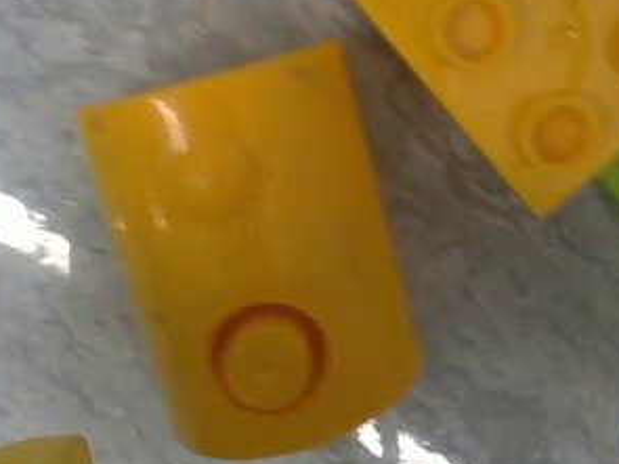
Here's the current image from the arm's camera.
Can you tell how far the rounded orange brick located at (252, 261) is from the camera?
9.0 centimeters
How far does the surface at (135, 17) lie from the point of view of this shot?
11.3 centimeters
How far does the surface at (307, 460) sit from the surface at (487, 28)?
7.2 centimeters
